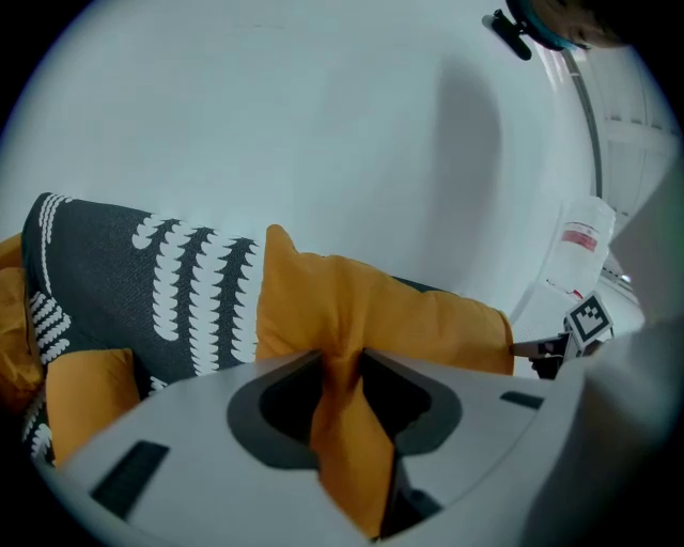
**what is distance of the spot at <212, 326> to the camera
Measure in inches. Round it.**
About 7 inches

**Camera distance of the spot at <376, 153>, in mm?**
About 195 millimeters

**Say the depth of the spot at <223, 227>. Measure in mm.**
About 193 millimeters

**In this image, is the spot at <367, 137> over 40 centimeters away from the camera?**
No

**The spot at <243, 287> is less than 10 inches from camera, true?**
Yes

